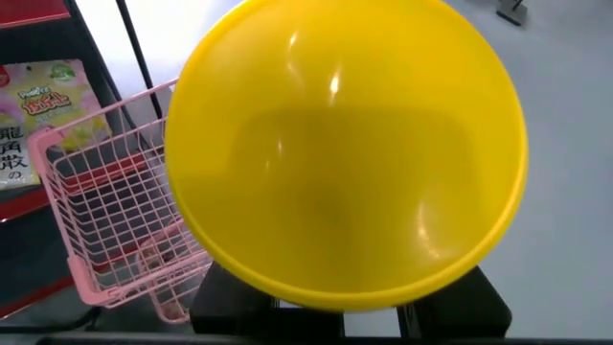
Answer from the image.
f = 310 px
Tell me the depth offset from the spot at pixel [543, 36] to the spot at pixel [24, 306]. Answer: about -1.51 metres
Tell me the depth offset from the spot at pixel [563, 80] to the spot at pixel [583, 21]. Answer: about 0.44 metres
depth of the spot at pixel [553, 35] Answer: about 2.48 metres
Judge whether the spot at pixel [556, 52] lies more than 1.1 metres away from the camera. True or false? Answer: true
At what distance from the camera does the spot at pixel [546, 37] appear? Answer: about 2.44 metres
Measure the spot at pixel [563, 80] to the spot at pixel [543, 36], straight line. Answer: about 0.43 metres
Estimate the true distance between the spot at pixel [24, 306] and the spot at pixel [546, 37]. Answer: about 3.40 metres
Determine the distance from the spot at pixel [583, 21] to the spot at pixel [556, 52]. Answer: about 0.67 metres
